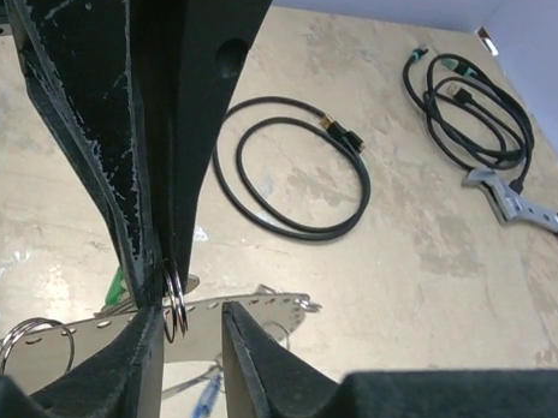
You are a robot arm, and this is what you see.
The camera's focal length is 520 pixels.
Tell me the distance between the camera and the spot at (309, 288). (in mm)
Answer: about 467 mm
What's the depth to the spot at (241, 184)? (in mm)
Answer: about 500 mm
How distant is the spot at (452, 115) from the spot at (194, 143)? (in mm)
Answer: about 633 mm
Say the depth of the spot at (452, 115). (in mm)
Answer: about 699 mm
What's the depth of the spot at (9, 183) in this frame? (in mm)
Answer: about 401 mm
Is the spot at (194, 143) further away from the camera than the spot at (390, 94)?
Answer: nope
